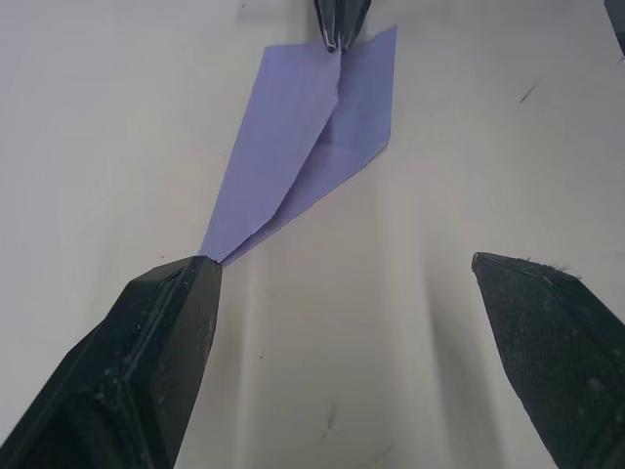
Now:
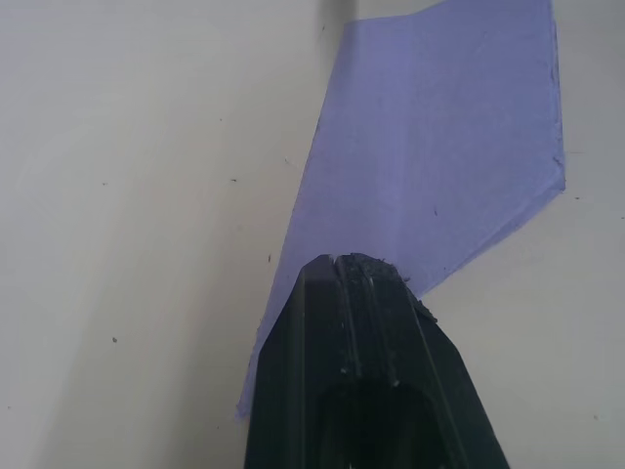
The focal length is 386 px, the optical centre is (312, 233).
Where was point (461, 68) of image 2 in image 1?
[378, 75]
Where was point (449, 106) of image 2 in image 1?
[369, 102]
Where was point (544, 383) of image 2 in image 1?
[429, 262]
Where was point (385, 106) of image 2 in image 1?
[328, 108]
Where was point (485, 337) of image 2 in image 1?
[392, 240]
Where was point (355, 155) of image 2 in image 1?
[310, 144]
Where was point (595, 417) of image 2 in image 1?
[459, 277]
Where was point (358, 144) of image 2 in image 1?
[312, 136]
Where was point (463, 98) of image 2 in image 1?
[378, 95]
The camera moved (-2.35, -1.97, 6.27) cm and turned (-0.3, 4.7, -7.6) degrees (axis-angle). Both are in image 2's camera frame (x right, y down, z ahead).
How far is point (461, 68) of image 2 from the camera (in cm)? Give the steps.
Match in image 1: (378, 75)
Lens distortion: small
With the camera's turn undone = (378, 75) rotated by (0.3, -4.7, 7.6) degrees = (366, 83)
Disparity in x = 366 - 461 = -95 px
Pixels from centre = 366 - 312 = 54 px
Depth = (focal length × move right - pixels from centre × move ahead) / disparity = (386 × (-2.35) - 54 × 6.27) / (-95) = (-907.1 - 338.58) / (-95) = -1245.68 / (-95) = 13.1 cm
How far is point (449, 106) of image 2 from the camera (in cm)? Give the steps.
Match in image 1: (369, 102)
Lens distortion: small
With the camera's turn undone = (369, 102) rotated by (0.3, -4.7, 7.6) degrees = (354, 108)
Disparity in x = 354 - 449 = -95 px
Pixels from centre = 354 - 312 = 42 px
Depth = (focal length × move right - pixels from centre × move ahead) / disparity = (386 × (-2.35) - 42 × 6.27) / (-95) = (-907.1 - 263.34) / (-95) = -1170.44 / (-95) = 12.3 cm
